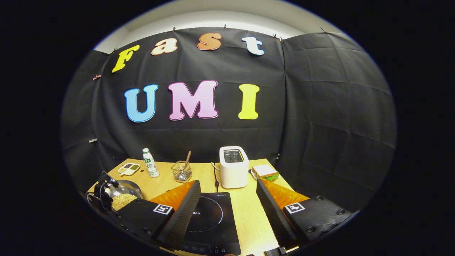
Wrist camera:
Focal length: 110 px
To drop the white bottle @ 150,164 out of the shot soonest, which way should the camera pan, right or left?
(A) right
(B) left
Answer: (A) right
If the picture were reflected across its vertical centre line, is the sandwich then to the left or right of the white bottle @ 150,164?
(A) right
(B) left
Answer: (B) left
